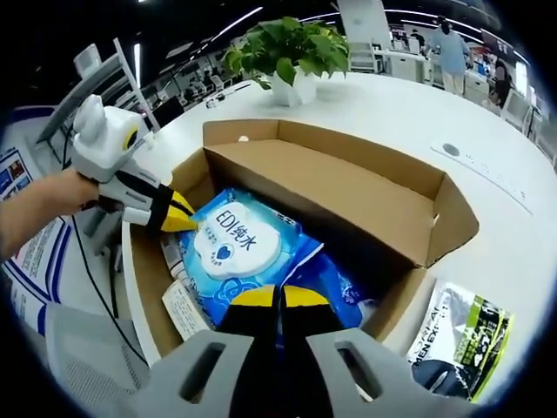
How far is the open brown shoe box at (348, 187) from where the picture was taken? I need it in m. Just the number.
0.158
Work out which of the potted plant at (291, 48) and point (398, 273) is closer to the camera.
point (398, 273)
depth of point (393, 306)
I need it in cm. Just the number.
6.9
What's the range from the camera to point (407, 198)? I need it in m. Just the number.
0.158
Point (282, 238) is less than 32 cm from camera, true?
Yep.
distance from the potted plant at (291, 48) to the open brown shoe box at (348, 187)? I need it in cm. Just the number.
43.0
